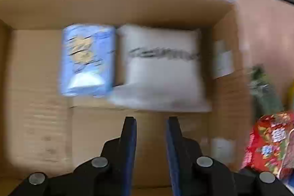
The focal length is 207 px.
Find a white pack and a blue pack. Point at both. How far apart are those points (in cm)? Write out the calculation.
White pack: at (160, 69), depth: about 24.6 cm
Blue pack: at (86, 60), depth: about 26.4 cm
Gap in the image plane: about 9.6 cm
Depth gap = 26.4 - 24.6 = 1.8 cm
Distance = sqrt(gap in the image plane^2 + depth gap^2) = sqrt(9.6^2 + 1.8^2) = 9.8 cm
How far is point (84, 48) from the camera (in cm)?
26.6
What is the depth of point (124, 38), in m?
0.270
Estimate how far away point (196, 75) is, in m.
0.252
